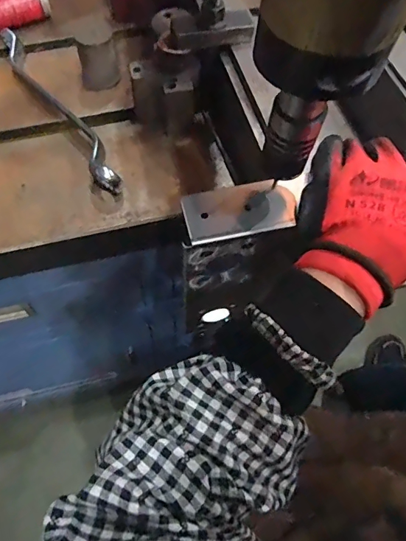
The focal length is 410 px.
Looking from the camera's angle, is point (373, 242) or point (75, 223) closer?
point (373, 242)

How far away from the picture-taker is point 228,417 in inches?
9.83

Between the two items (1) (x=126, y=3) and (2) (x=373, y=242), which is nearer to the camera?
(2) (x=373, y=242)

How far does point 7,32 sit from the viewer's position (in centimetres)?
48.2

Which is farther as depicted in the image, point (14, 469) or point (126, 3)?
point (14, 469)

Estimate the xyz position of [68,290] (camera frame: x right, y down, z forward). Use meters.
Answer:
(-0.169, 0.024, 0.513)

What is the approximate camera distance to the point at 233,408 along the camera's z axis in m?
0.25

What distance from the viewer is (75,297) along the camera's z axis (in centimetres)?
53.3

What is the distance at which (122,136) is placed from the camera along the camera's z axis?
45.5 centimetres

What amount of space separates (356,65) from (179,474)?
0.23m

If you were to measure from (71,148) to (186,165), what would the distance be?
13.3cm

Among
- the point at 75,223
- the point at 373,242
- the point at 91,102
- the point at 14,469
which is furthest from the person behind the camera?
the point at 14,469

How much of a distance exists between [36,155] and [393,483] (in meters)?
0.54

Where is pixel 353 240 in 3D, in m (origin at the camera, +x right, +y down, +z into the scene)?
(0.100, -0.021, 0.285)

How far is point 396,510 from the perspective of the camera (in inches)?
18.36

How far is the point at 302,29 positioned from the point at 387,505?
47.6 centimetres

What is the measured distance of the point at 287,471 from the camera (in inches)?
10.33

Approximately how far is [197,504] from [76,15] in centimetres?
59.7

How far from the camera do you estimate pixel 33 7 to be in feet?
1.68

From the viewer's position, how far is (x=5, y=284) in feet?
1.54

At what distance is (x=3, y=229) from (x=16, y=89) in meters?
0.20

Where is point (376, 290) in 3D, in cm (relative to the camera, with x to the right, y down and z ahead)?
(11.1, 1.2, 27.7)

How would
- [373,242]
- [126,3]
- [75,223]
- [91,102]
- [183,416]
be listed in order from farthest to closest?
[126,3]
[91,102]
[75,223]
[373,242]
[183,416]
